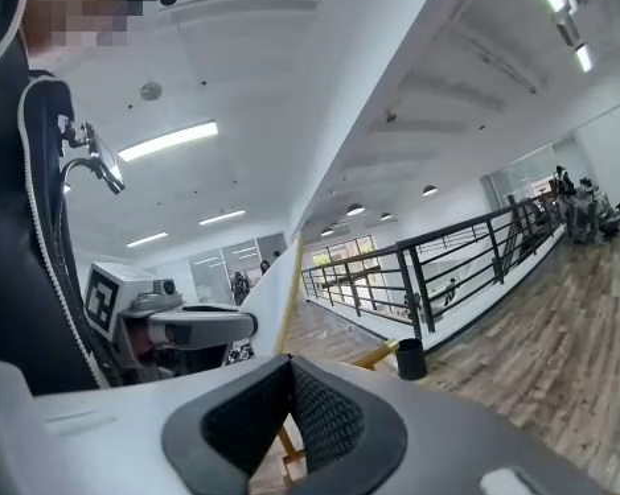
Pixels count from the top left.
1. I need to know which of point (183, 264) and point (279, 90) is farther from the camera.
Point (183, 264) is farther.
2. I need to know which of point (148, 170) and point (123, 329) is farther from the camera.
Point (148, 170) is farther.
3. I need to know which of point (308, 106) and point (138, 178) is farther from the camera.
Point (138, 178) is farther.
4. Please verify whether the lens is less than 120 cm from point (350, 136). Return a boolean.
False
